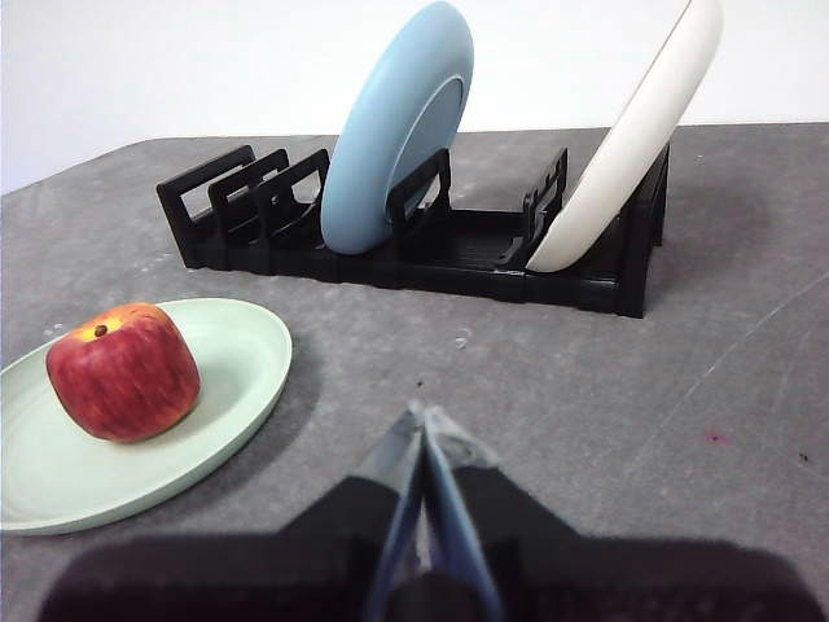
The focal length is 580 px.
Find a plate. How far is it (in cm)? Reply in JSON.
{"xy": [240, 357], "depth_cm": 39.1}
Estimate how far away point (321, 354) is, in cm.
39.2
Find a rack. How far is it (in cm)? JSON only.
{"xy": [441, 254], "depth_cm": 48.0}
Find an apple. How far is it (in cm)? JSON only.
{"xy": [124, 369], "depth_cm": 30.0}
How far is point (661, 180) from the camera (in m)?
0.369
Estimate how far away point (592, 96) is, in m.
0.711
